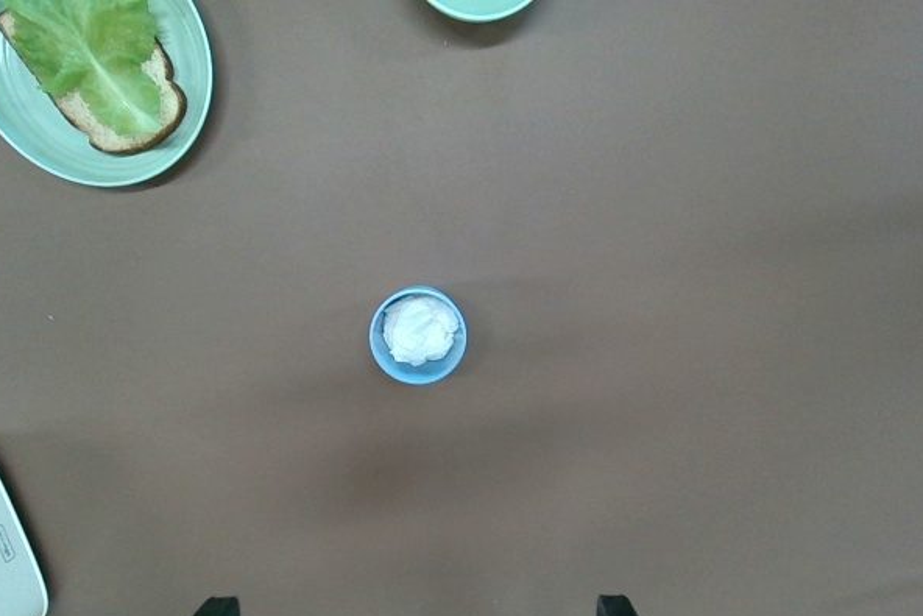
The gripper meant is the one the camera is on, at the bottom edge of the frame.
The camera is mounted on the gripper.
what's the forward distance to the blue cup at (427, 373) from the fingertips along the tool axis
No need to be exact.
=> 37 cm forward.
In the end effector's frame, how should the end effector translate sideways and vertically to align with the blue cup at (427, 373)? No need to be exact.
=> 2 cm left, then 4 cm up.
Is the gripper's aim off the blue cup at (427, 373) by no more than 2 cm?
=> no
